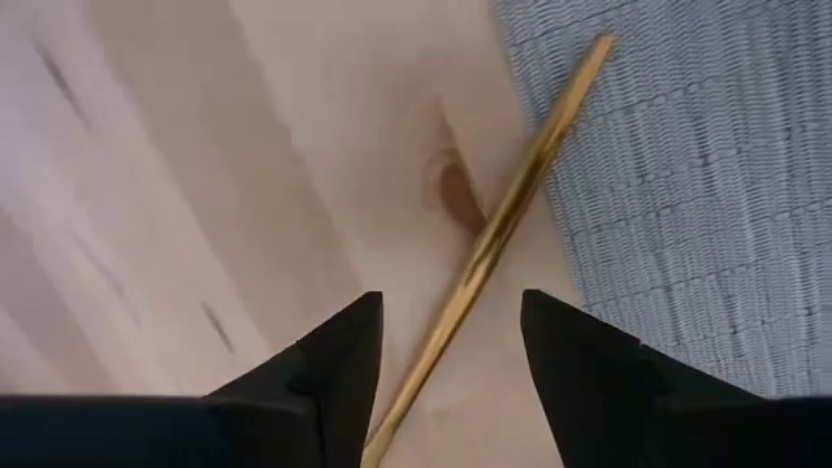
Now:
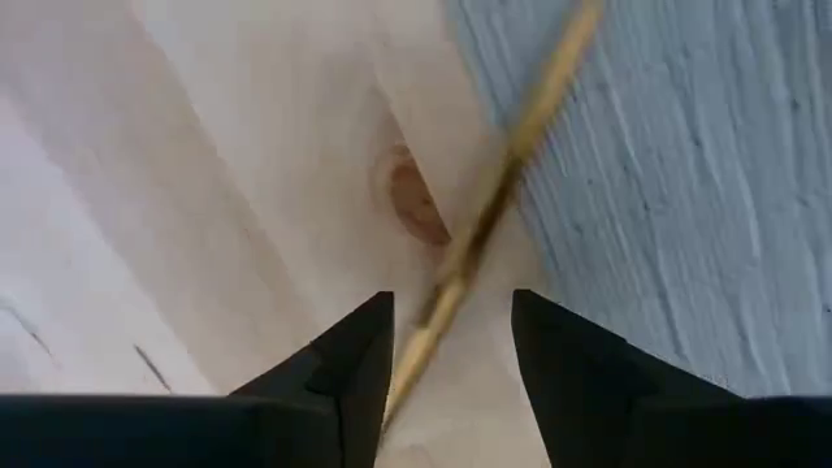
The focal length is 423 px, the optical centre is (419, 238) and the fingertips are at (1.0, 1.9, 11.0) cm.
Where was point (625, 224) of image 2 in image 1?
[638, 225]
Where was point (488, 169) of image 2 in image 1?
[521, 169]
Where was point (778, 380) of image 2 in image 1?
[763, 366]
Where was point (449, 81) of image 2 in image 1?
[495, 94]
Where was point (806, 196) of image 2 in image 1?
[796, 211]
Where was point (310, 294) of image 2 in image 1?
[361, 272]
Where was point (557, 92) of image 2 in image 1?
[582, 107]
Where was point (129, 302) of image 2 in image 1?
[206, 269]
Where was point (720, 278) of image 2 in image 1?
[717, 276]
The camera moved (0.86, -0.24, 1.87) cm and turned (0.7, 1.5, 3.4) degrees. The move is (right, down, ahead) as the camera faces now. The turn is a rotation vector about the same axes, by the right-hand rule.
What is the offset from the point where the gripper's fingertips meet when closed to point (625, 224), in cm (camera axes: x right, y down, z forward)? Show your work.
In image 1: (638, 225)
Lens distortion: small
Corrected for the turn = (638, 225) rotated by (-0.7, -1.5, -3.4) degrees = (623, 218)
Shift in y = 218 - 224 = -6 px, too small to triangulate
Estimated depth ≈ 10.0 cm
Right of the camera = (x - centre x) · depth / focal length = (625 - 419) · 10.0 / 423 = 4.9 cm
Down from the camera = (y - centre y) · depth / focal length = (224 - 238) · 10.0 / 423 = -0.3 cm
Offset = (right, down, depth) - fingertips = (4.9, -0.3, 10.0) - (1.0, 1.9, 11.0) = (3.9, -2.2, -1.0) cm
If I closed now, would that point be between the fingertips? no
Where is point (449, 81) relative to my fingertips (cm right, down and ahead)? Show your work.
In image 1: (495, 94)
Lens distortion: small
Corrected for the turn = (495, 94) rotated by (-0.7, -1.5, -3.4) degrees = (475, 96)
Shift in x = 475 - 449 = 26 px
Pixels from centre = 475 - 419 = 56 px
Depth = (focal length · move right - pixels from centre · move ahead) / shift = (423 · 0.86 - 56 · 1.87) / 26 = (363.78 - 104.72) / 26 = 259.06 / 26 = 10.0 cm
Right of the camera = (x - centre x) · depth / focal length = (449 - 419) · 10.0 / 423 = 0.7 cm
Down from the camera = (y - centre y) · depth / focal length = (81 - 238) · 10.0 / 423 = -3.7 cm
Offset = (right, down, depth) - fingertips = (0.7, -3.7, 10.0) - (1.0, 1.9, 11.0) = (-0.3, -5.6, -1.0) cm
If I closed now, would that point be between the fingertips? no
